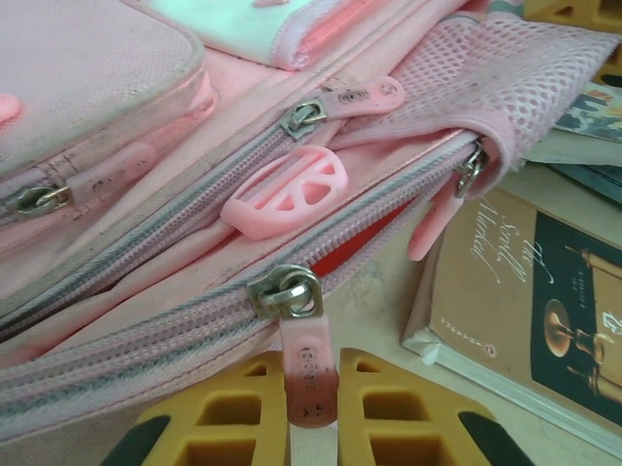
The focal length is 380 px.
### Could you estimate how far the surface at (211, 146) is from the camera?
130 mm

### Is the surface at (532, 444) more distant from the camera than 80 mm? Answer yes or no.
yes

### Range to the surface at (381, 296)?
228 mm

### distance camera the surface at (620, 249)
272 mm

### Which has the lower depth value, the surface at (334, 297) or the surface at (204, 203)?
the surface at (204, 203)

